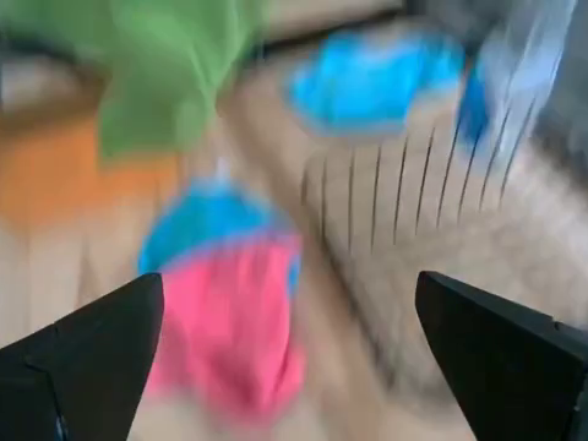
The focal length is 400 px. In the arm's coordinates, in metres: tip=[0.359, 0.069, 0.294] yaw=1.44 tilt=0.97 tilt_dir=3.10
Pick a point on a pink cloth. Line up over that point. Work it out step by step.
Pink cloth: pixel (229, 355)
Spot straight below the gripper: (311, 432)
Error right in the picture ≈ -0.072 m
Error up in the picture ≈ 0.061 m
Picture right, in the arm's axes = (cos(yaw), sin(yaw)) = (cos(1.44), sin(1.44)) = (0.130, 0.991)
Picture up, in the arm's axes = (-sin(yaw), cos(yaw)) = (-0.991, 0.130)
Move = error right × picture right + error up × picture up = -0.072 × (0.130, 0.991) + 0.061 × (-0.991, 0.130) = (-0.070, -0.063) m
Target = tip + move = (0.359, 0.069) + (-0.070, -0.063) = (0.289, 0.006) m
Length of the move = √((-0.070)² + (-0.063)²) = 0.094 m
Lined up to begin with (within 0.02 m)? 0.094 ≥ 0.02, so no
